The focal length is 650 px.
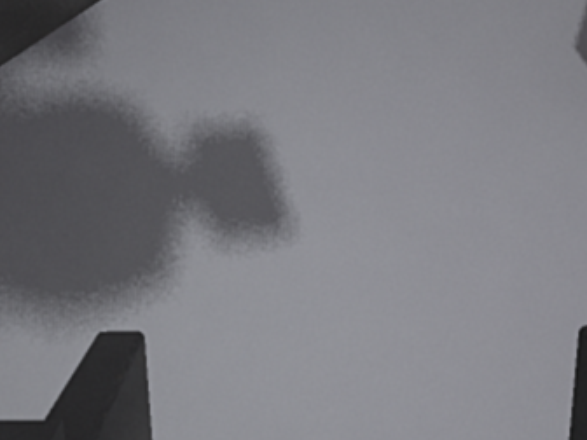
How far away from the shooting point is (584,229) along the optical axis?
26.9cm

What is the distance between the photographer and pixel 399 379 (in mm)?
223

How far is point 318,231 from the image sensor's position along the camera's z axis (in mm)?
259

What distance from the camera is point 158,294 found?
0.775 ft

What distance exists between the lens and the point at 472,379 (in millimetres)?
225

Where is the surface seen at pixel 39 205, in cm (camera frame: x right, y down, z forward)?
(-10.2, -0.6, 25.7)

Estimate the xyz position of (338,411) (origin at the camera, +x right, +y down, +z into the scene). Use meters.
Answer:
(0.014, 0.061, 0.215)

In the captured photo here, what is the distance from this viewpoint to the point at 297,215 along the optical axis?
0.263m

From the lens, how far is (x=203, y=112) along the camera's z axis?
0.297 meters

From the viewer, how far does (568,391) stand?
225 millimetres

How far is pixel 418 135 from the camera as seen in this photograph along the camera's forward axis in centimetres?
29.7
